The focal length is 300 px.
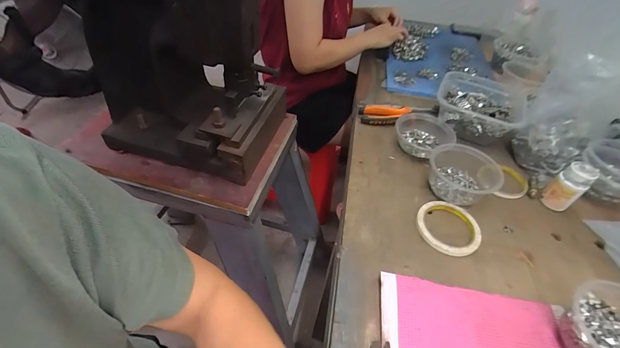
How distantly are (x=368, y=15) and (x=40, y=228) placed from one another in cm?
107.8

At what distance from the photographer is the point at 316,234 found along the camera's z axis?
1.043 metres

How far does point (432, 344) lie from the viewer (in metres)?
0.358

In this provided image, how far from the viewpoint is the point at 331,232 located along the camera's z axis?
4.088ft

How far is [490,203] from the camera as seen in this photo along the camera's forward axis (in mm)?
525

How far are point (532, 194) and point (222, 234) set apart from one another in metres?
0.589

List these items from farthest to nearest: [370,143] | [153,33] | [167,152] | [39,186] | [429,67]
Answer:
[429,67]
[370,143]
[167,152]
[153,33]
[39,186]

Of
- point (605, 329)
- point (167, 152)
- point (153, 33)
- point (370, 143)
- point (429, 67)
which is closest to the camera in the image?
point (605, 329)

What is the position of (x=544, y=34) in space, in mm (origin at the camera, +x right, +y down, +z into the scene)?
(786, -467, 1014)

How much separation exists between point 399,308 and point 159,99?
53.4cm

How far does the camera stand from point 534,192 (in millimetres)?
552

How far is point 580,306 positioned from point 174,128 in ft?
2.300

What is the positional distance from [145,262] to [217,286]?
95 mm

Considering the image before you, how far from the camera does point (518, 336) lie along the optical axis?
37.0 centimetres

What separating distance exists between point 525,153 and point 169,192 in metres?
0.677

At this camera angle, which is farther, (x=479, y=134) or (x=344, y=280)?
(x=479, y=134)

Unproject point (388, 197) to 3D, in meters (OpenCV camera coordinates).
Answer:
(0.137, 0.041, 0.530)

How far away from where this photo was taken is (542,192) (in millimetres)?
551

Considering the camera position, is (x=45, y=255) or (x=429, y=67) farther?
(x=429, y=67)

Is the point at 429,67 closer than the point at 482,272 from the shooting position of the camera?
No

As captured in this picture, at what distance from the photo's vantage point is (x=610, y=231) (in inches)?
19.78

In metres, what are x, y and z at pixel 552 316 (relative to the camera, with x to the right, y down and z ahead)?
(0.311, 0.184, 0.390)

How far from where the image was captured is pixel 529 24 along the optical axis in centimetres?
108.1
